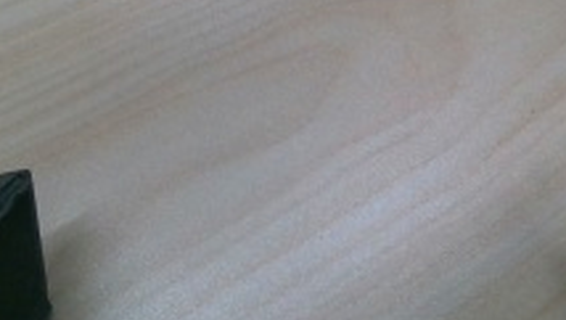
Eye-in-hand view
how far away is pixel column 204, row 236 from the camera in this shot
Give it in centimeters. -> Approximately 10.5 cm.
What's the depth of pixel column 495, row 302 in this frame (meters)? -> Close to 0.102 m.
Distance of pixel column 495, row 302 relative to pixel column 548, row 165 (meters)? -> Roughly 0.030 m in a straight line.
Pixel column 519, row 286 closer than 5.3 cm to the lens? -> No.
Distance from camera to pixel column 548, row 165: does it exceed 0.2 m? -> No.
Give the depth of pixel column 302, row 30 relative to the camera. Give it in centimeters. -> Its depth is about 12.7 cm.
